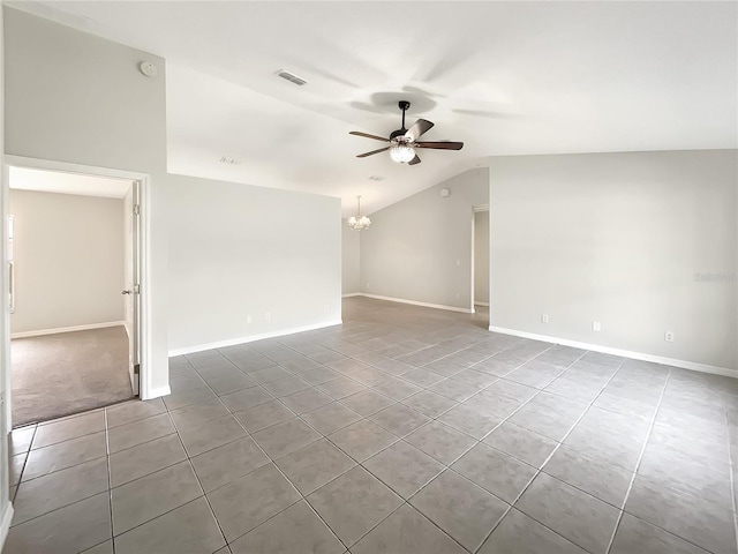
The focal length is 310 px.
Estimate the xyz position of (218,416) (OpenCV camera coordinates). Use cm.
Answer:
(-133, 123, 278)

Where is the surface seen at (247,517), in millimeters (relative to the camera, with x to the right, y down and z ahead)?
(-659, 1302, 1706)

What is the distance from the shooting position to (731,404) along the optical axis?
3.09 meters

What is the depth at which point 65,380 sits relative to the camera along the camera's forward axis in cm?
357

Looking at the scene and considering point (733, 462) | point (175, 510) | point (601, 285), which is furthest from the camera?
point (601, 285)

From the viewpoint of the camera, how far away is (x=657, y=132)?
3.56 metres

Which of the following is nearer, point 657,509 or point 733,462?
point 657,509

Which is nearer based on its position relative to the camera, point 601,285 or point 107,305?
point 601,285

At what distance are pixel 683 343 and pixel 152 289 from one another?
6265 mm

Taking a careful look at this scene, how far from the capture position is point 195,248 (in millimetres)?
4508

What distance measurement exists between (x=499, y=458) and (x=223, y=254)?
4.36m

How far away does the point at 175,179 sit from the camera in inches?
171

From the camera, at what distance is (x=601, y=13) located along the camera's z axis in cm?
200

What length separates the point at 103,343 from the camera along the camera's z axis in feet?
16.7

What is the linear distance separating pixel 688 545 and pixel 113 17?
16.4 ft

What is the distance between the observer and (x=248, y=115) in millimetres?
4152

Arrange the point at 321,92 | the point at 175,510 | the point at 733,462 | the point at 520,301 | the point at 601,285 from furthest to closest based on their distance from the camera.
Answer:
the point at 520,301 → the point at 601,285 → the point at 321,92 → the point at 733,462 → the point at 175,510

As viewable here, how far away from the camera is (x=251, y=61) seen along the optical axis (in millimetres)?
2994

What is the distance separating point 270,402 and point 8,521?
168 cm

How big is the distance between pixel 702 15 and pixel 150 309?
4732mm

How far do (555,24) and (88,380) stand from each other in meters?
5.52

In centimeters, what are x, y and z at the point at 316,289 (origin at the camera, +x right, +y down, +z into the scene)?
(-101, 23, 604)

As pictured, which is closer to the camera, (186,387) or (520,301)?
(186,387)
